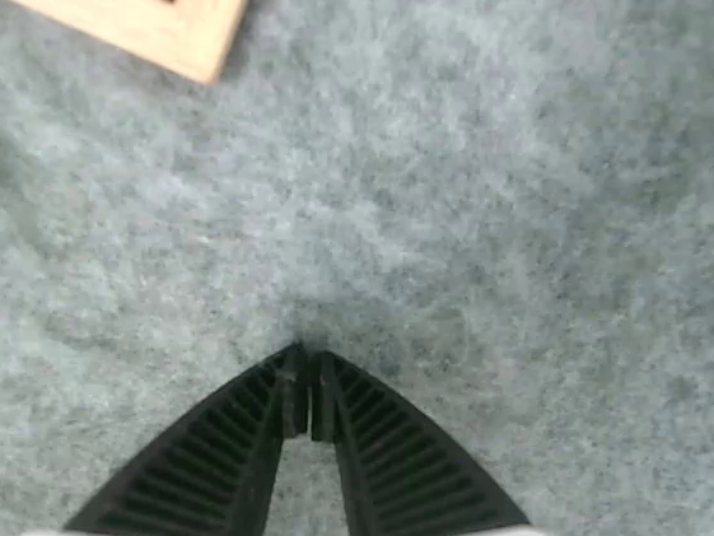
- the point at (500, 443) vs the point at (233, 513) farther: point at (500, 443)
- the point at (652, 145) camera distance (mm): 112
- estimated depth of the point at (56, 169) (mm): 104
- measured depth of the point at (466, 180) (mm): 111
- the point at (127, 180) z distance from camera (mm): 106
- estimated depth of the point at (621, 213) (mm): 115
